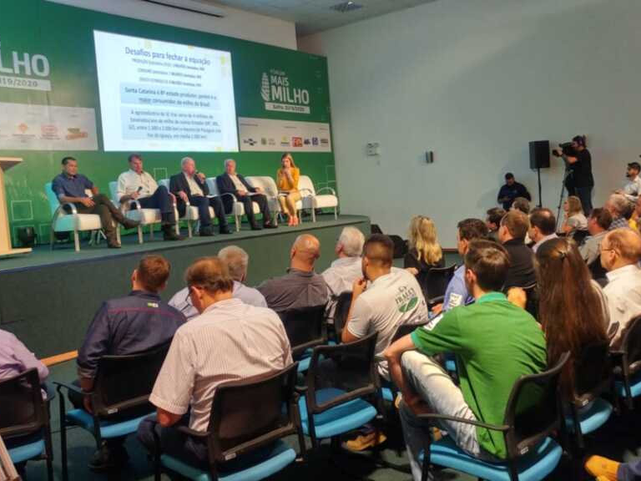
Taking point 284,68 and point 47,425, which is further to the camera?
point 284,68

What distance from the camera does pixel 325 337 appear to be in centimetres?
308

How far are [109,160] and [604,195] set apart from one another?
7369 millimetres

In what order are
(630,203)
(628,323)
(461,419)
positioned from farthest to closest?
(630,203), (628,323), (461,419)

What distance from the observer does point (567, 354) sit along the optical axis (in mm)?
1857

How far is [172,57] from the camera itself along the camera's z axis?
30.2ft

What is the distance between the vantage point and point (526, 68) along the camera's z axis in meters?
9.54

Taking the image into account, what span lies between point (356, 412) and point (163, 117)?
7461 millimetres

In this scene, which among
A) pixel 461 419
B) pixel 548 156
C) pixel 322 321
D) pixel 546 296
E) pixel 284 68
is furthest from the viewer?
pixel 284 68

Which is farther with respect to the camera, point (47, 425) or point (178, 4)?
point (178, 4)

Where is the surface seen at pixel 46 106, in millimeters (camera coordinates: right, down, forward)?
(-3529, -1727, 7906)

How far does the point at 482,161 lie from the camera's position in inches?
404

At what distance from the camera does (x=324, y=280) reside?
11.4ft

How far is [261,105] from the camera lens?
34.8 feet

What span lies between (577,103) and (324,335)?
302 inches

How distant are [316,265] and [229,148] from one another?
298cm

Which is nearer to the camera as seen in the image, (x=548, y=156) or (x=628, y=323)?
(x=628, y=323)

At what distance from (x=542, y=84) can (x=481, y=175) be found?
178cm

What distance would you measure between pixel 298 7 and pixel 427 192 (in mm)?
3976

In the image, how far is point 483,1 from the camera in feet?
32.3

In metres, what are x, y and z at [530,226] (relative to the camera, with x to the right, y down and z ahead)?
(1.63, -0.11, 4.57)

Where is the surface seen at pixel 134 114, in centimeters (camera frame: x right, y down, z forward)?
(-267, -181, 877)

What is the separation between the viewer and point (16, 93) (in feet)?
25.0
